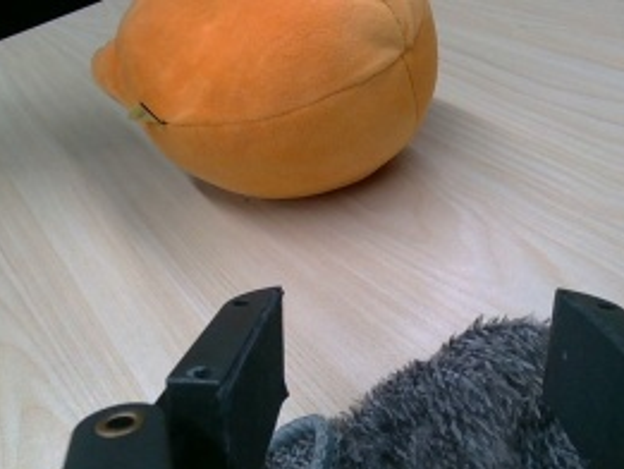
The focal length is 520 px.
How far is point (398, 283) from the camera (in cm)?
21.0
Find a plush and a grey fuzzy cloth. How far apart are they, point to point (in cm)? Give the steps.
Plush: pixel (271, 89), depth ≈ 19.3 cm
Grey fuzzy cloth: pixel (438, 439), depth ≈ 12.7 cm
Difference across the image ≈ 12.3 cm
Depth difference = 19.3 - 12.7 = 6.6 cm
Distance = √(difference across the image² + depth difference²) = √(12.3² + 6.6²) = 14.0 cm
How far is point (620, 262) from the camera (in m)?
0.200
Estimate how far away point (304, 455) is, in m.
0.138
